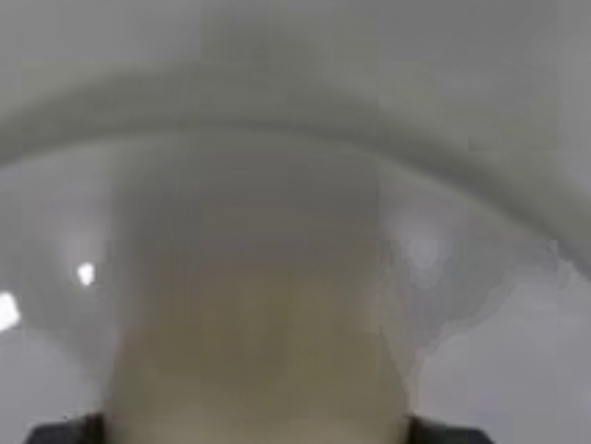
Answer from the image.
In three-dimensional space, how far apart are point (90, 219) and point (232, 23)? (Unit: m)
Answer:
Roughly 0.075 m
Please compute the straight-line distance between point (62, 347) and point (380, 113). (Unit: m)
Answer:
Roughly 0.116 m
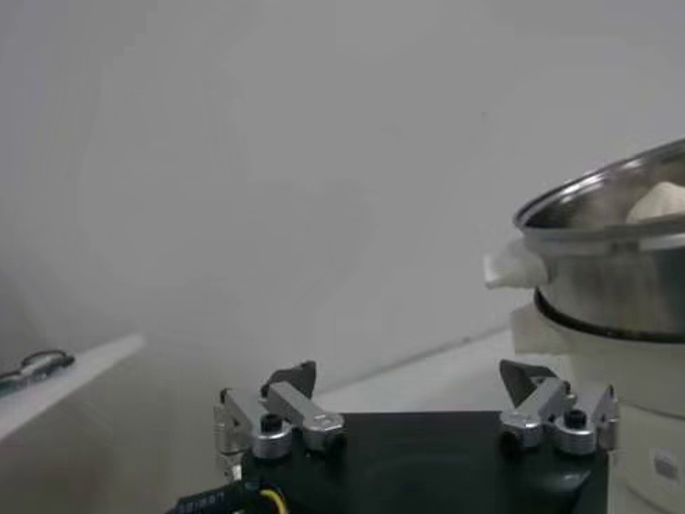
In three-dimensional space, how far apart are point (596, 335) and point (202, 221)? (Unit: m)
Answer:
Roughly 0.619 m
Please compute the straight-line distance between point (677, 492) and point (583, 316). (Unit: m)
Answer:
Roughly 0.121 m
